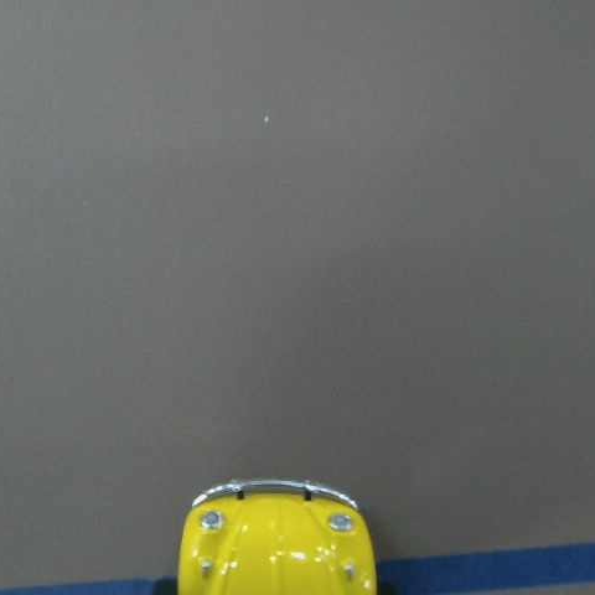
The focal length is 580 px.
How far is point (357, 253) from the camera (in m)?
0.186
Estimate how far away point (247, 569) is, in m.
0.131
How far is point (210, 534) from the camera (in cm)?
13.8
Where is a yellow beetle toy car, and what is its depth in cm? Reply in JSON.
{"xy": [258, 536], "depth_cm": 13.5}
